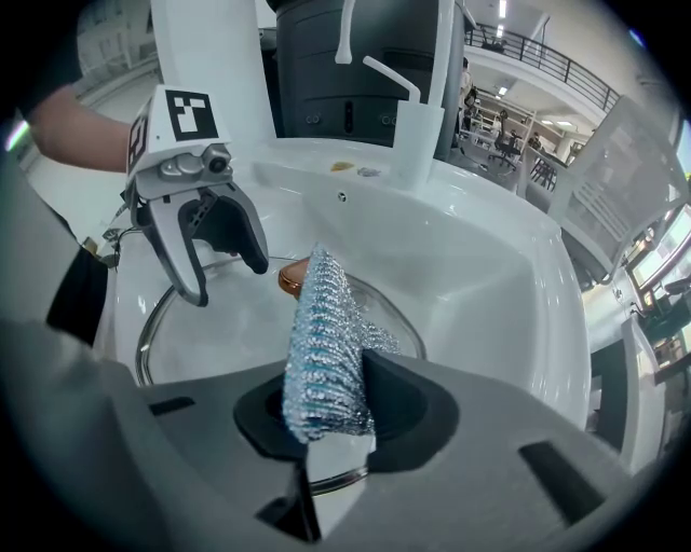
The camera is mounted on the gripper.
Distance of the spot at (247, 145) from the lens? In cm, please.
36.0cm
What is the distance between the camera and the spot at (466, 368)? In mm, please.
143mm
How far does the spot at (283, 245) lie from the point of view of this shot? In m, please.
0.326m
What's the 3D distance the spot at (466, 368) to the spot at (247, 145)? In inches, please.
26.9in
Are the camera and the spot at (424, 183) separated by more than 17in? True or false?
false
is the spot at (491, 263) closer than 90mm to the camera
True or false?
false
